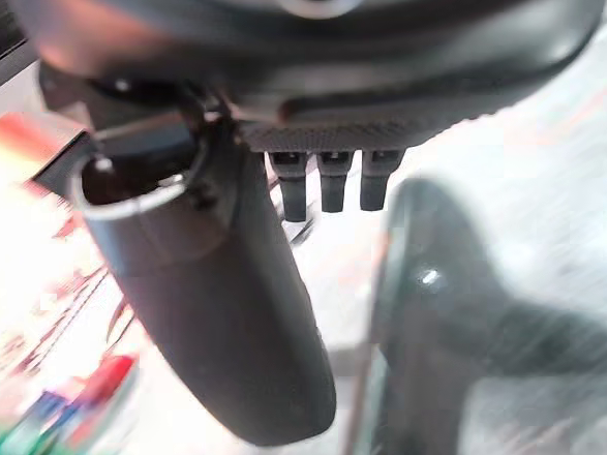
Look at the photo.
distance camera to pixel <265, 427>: 11 cm.
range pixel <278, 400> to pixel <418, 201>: 25 cm.
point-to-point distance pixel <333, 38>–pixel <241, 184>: 4 cm.
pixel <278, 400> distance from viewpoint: 10 cm.
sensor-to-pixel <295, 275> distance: 10 cm.
